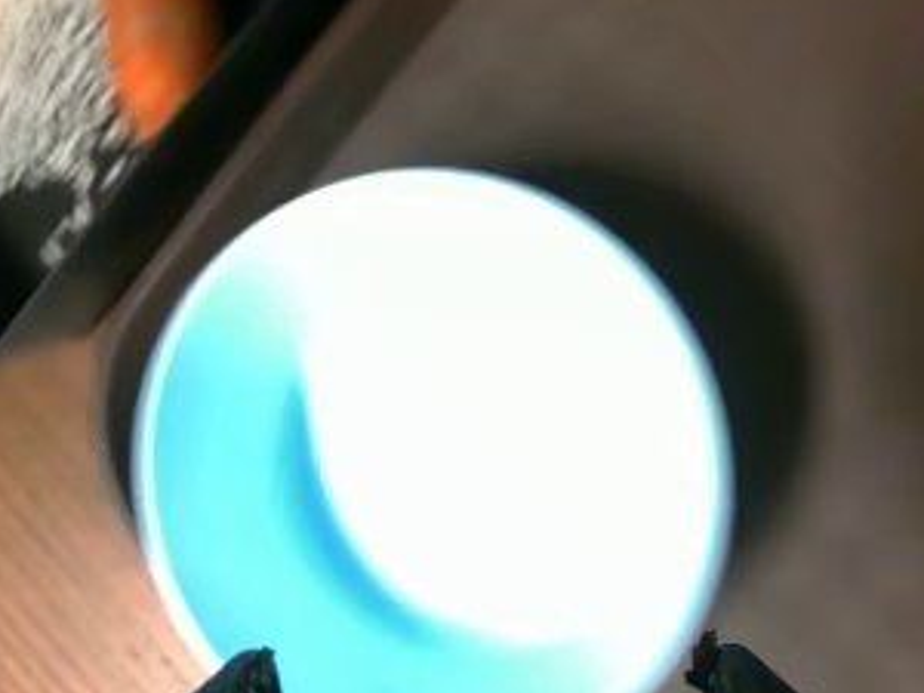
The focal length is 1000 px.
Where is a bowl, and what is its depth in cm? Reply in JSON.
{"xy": [435, 460], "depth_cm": 24.2}
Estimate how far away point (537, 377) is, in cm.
23.5
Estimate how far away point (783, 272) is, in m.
0.222
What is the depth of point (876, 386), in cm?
21.7
